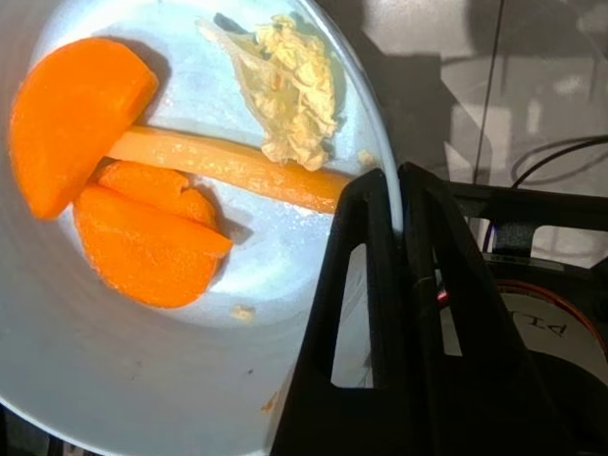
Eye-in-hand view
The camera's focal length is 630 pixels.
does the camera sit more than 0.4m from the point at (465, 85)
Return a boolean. True
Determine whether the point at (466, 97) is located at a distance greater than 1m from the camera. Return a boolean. False
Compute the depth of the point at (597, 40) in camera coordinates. About 0.651m.
